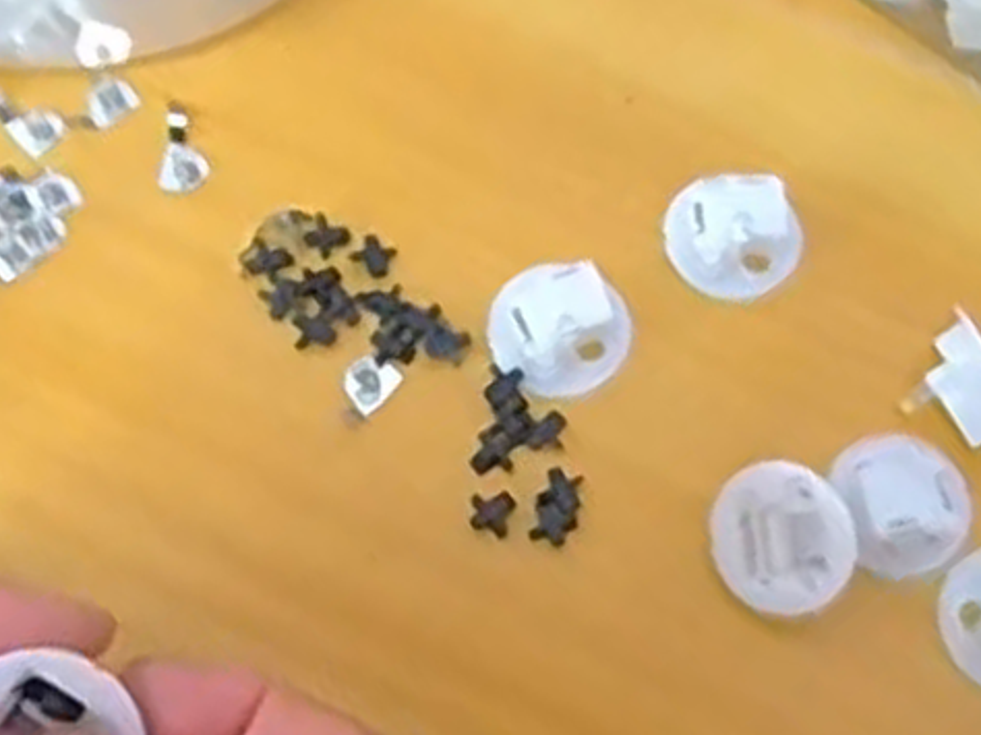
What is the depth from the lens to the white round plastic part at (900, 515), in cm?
35.3
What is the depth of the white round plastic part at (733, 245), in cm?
37.9
